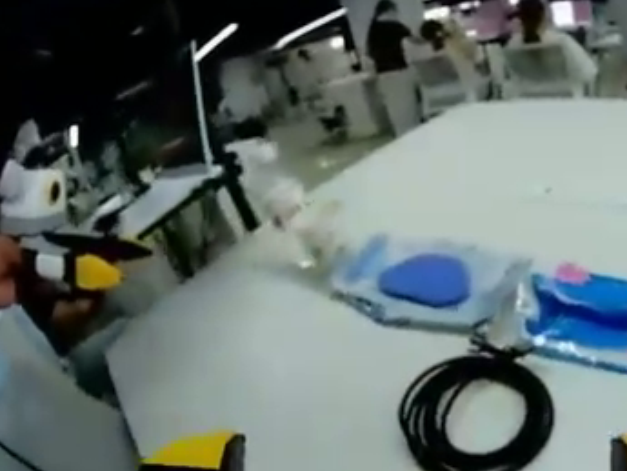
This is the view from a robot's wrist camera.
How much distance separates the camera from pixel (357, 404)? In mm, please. 302 mm.
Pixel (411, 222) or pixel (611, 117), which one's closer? Pixel (411, 222).
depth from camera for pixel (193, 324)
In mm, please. 551 mm.
